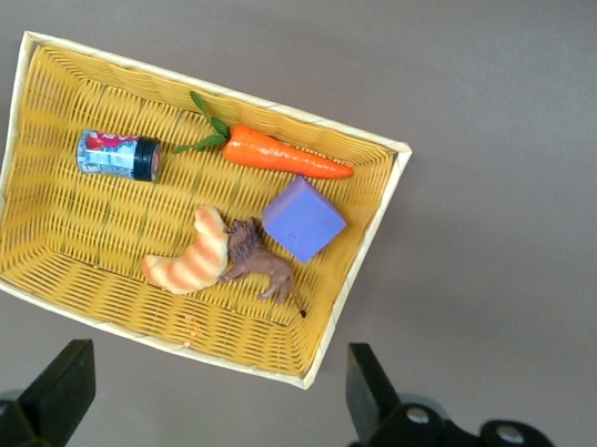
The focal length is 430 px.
> In which direction and by how much should the end effector translate sideways to align with the yellow basket seen at (74, 232)? Answer in a sentence.
Compared with the fingertips, the yellow basket seen at (74, 232) sits off to the side by 0.199 m to the left.
> Quick sanity check: is the orange carrot seen at (246, 146) closer than 0.2 m to the end effector tips? Yes or no?
No
> Advance the TCP 0.83 m along its approach direction: would it remain short of the yellow basket seen at (74, 232)? Yes or no?
No
